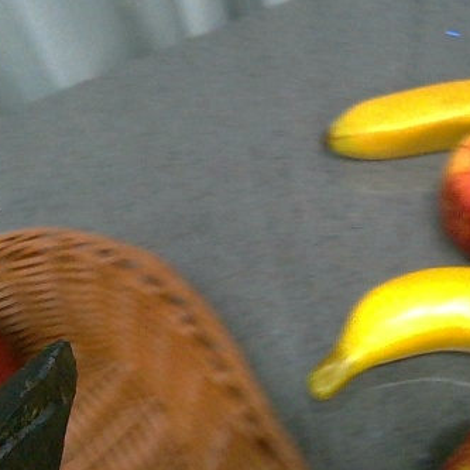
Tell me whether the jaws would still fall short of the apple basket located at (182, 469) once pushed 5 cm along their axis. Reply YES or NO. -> YES
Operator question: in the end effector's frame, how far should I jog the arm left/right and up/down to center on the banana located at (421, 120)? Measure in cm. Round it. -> 10 cm to the right; 4 cm down
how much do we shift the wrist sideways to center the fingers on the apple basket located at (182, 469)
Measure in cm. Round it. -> 4 cm to the left
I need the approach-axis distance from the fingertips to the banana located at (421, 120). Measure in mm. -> ~251 mm
